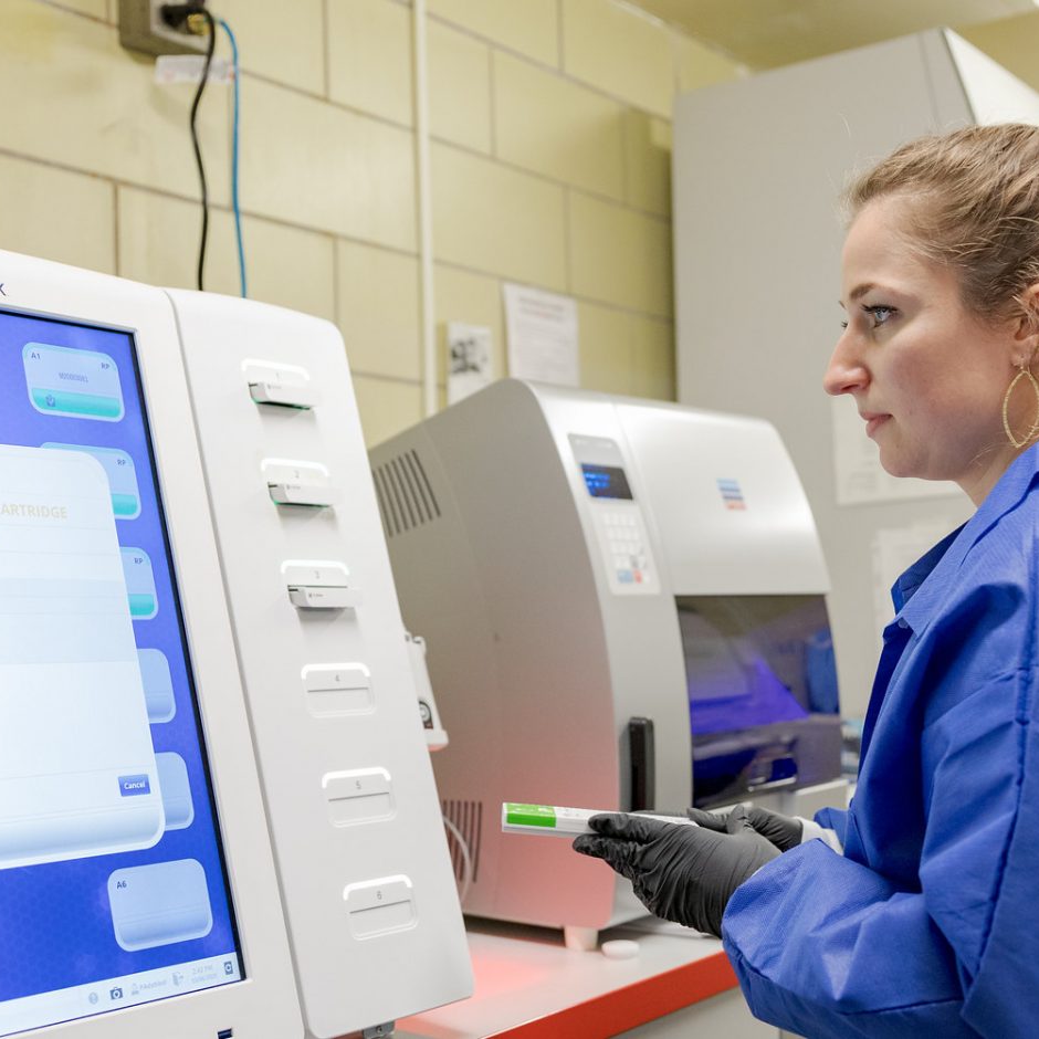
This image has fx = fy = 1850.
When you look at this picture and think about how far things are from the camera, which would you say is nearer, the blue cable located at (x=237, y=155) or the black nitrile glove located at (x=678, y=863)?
black nitrile glove
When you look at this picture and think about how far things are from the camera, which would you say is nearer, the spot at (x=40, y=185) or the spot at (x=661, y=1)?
spot at (x=40, y=185)
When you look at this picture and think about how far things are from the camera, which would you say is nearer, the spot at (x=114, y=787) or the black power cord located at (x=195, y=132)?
spot at (x=114, y=787)
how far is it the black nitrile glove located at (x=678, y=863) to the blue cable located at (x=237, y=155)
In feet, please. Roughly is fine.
3
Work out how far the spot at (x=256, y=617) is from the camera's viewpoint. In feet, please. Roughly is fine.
4
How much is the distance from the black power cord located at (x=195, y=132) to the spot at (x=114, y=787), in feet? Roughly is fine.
3
